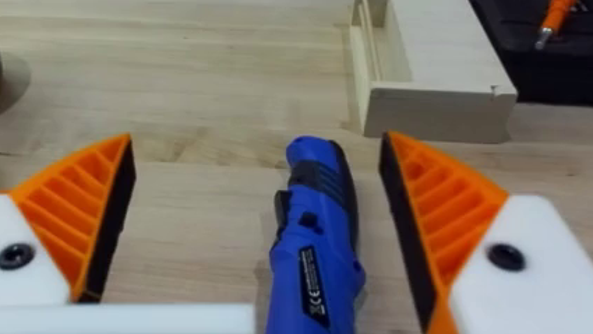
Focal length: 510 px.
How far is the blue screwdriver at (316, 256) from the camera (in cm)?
29.8
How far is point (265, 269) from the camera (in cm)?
32.9
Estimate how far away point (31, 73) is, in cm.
50.4
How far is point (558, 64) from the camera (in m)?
0.429
